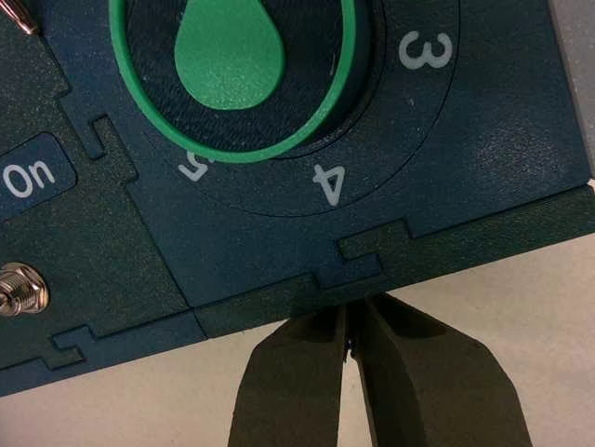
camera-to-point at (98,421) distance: 27.9 cm
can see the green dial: Yep
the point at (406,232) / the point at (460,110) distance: 2.9 cm
